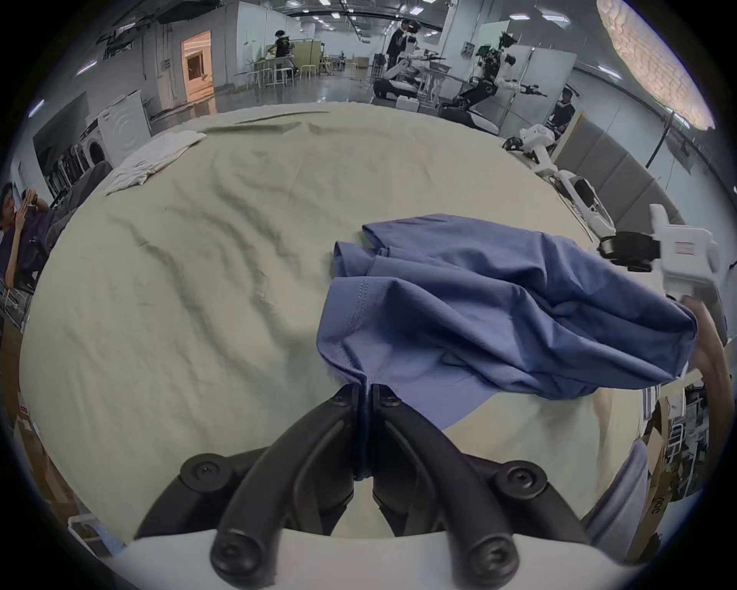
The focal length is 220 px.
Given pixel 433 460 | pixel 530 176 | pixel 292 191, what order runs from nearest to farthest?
1. pixel 433 460
2. pixel 292 191
3. pixel 530 176

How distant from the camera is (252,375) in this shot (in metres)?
0.143

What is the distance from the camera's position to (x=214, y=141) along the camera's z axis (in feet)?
1.093

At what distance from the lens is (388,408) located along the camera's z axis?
81mm

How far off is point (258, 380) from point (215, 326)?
6.3 centimetres

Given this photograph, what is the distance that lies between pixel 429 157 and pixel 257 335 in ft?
1.407

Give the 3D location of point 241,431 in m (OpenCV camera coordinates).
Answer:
(-0.093, 0.099, 0.121)

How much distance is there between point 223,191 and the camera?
238 mm

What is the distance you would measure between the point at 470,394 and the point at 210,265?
27.2cm

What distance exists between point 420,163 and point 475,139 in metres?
0.430

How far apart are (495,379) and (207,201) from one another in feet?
1.289

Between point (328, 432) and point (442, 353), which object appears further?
point (442, 353)

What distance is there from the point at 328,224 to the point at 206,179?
243 mm

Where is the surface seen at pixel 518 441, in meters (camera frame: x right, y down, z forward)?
(0.137, 0.133, 0.138)

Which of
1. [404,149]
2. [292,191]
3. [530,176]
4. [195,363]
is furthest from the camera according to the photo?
[530,176]

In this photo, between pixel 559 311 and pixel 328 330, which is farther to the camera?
pixel 559 311

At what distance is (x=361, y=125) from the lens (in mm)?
421

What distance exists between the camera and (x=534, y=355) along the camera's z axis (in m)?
0.172

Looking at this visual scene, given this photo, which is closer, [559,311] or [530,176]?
[559,311]

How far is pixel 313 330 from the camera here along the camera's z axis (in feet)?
0.553

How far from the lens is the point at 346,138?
361mm

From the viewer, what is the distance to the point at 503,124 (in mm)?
2117

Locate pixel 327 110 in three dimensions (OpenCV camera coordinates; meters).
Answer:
(-0.124, -0.555, 0.486)
